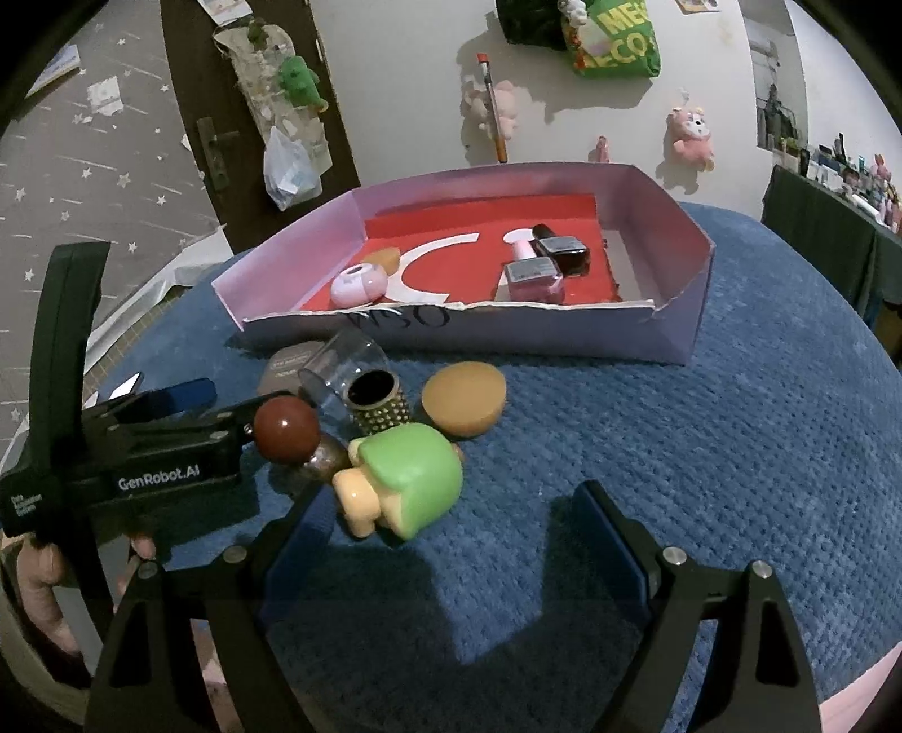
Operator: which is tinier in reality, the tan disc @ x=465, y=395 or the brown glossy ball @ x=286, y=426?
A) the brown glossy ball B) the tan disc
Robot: A)
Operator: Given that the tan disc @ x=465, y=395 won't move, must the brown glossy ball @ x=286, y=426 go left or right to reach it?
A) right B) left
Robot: A)
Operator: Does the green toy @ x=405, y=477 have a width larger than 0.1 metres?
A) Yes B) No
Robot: B)
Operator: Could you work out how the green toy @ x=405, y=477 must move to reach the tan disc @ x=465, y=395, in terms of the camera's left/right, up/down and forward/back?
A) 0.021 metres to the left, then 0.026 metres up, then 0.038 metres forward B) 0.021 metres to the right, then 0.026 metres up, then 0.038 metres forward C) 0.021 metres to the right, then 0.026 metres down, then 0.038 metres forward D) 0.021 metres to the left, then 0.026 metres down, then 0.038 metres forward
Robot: B)
